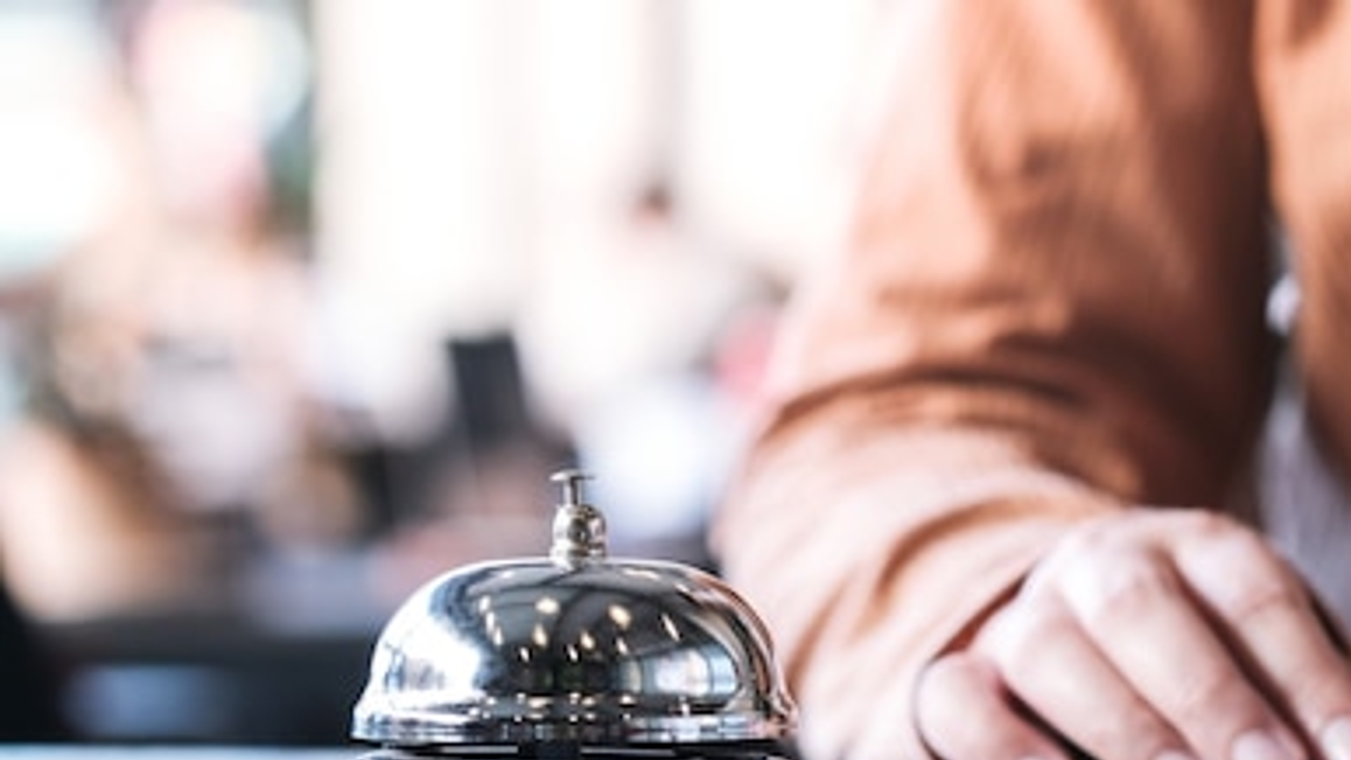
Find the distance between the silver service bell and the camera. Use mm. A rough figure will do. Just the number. 710
